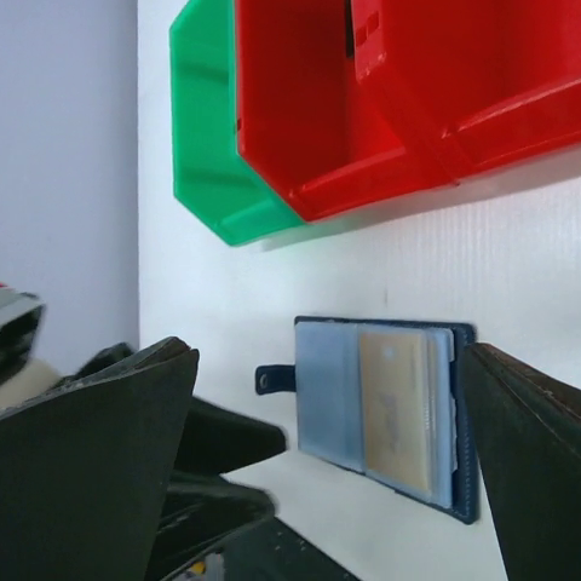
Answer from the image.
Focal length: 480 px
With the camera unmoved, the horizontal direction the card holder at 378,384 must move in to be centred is left.
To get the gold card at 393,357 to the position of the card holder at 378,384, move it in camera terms 1 cm left, 2 cm down and 1 cm forward.
